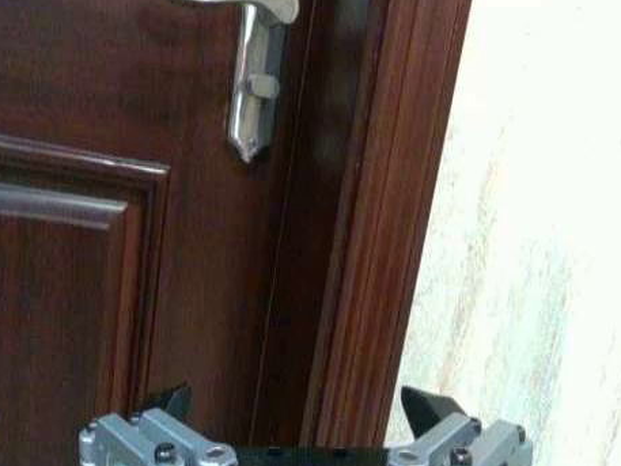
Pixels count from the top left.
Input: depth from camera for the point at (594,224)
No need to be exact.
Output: It's about 20 in away.
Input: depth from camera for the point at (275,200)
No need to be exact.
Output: It's about 17 in away.
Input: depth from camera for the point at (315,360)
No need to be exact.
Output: It's about 15 in away.
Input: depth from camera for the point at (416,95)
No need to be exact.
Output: It's about 14 in away.
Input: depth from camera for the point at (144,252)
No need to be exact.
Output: It's about 16 in away.
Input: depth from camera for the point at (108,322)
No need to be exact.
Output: It's about 15 in away.
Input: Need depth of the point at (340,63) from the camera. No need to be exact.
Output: Maybe 15 in.
